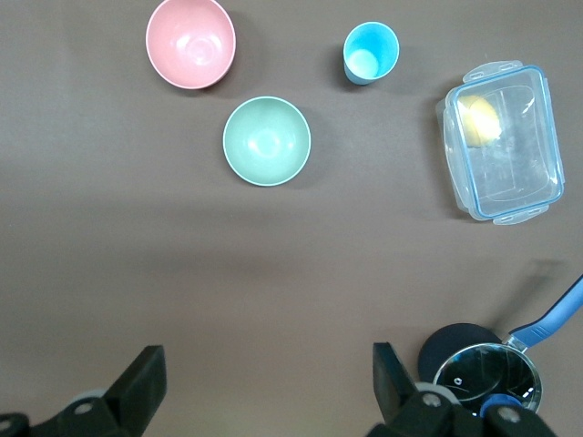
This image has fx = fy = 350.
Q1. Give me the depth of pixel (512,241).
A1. It's 23.6 inches away.

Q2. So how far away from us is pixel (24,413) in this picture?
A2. Maybe 26.6 inches.

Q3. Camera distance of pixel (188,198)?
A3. Depth: 23.9 inches.

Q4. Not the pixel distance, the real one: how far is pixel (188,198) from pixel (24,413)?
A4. Roughly 21.1 inches.

